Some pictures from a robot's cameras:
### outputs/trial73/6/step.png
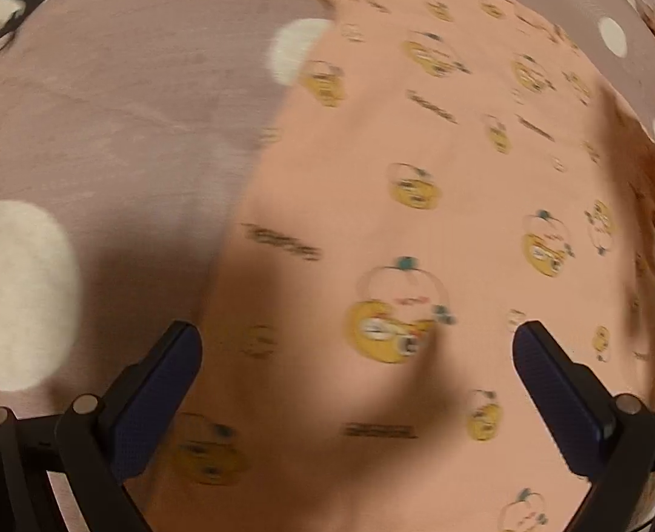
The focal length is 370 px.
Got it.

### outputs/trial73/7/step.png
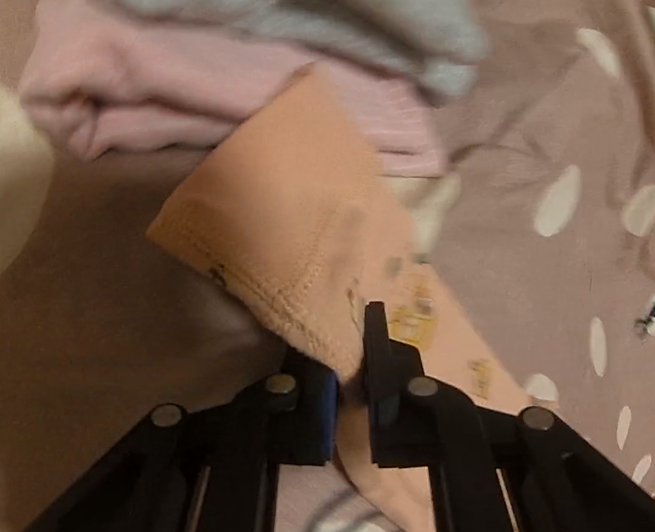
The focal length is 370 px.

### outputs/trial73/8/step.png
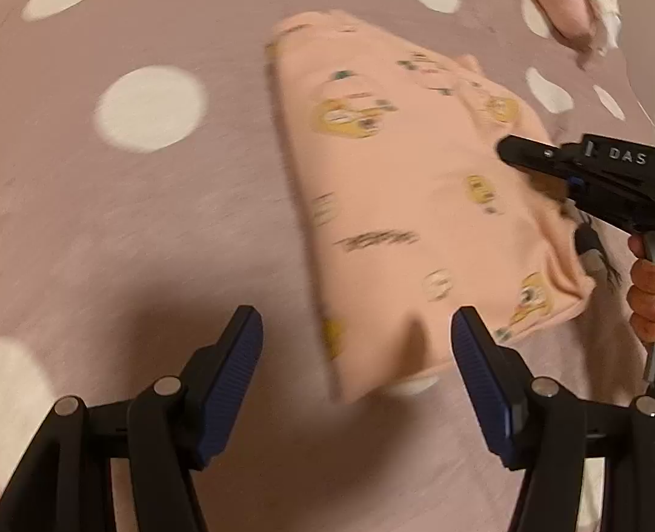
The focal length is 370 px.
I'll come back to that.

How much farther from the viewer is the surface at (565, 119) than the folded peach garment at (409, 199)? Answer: Approx. 137 millimetres.
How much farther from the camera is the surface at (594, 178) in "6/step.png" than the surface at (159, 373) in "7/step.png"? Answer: 129 millimetres.
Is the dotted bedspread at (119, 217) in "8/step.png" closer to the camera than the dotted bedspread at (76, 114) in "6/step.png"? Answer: Nope.
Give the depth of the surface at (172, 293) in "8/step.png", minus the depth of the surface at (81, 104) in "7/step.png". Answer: 61 millimetres.
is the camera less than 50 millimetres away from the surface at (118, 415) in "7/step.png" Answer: Nope.
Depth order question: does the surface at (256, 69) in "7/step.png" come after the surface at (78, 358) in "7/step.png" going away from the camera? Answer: Yep.
